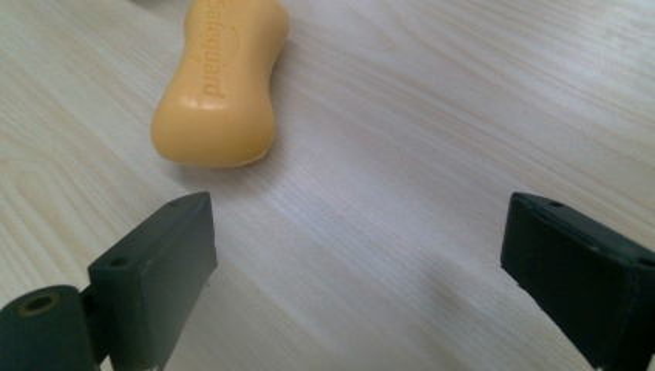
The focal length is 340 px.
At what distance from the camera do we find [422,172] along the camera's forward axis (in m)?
0.151

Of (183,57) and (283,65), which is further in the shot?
(283,65)

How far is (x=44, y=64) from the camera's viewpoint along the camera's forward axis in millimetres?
179

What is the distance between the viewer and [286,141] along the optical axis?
159mm

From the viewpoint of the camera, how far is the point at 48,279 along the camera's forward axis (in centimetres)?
13.6

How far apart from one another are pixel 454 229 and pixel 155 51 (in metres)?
0.177

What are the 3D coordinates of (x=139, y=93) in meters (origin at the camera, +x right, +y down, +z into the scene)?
(-0.095, -0.047, 0.170)

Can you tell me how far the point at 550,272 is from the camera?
78 millimetres

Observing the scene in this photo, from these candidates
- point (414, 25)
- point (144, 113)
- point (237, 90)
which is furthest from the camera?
point (414, 25)

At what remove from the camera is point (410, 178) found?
150 mm

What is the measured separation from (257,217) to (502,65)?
0.146 m

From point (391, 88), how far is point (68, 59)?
173 millimetres

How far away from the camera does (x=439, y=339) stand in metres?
0.124

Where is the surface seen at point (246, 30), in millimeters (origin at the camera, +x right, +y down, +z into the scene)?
(-35, -68, 147)

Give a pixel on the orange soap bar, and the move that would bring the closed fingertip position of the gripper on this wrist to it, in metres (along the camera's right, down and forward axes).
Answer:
(220,82), offset (-0.051, -0.047, 0.021)

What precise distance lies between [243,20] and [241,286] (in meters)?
0.113

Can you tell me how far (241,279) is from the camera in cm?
13.4

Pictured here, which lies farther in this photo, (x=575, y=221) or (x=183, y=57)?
(x=183, y=57)
